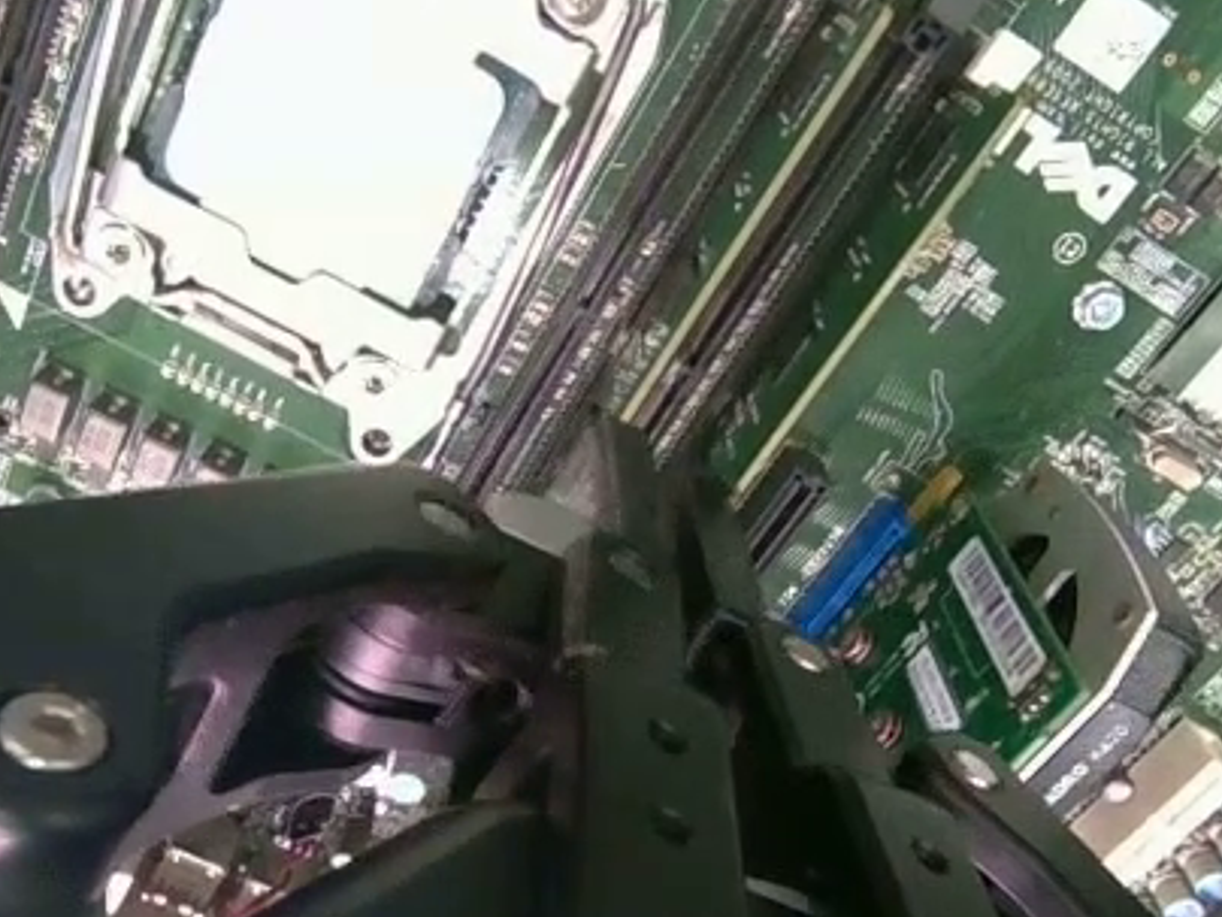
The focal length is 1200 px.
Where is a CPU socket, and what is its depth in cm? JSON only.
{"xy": [367, 95], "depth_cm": 17.8}
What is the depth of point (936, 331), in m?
0.200
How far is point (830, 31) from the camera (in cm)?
17.2
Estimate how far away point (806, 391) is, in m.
0.181
